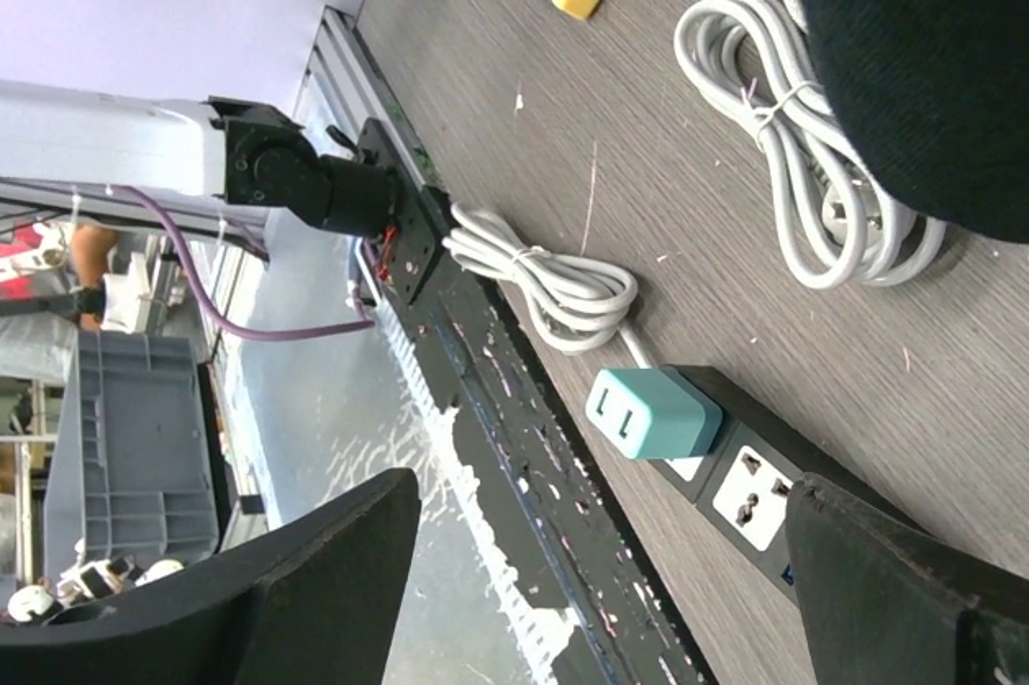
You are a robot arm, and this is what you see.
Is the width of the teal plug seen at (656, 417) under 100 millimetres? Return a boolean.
True
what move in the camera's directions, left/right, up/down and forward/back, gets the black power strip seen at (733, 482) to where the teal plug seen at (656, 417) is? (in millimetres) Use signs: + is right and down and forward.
(-35, -29, -24)
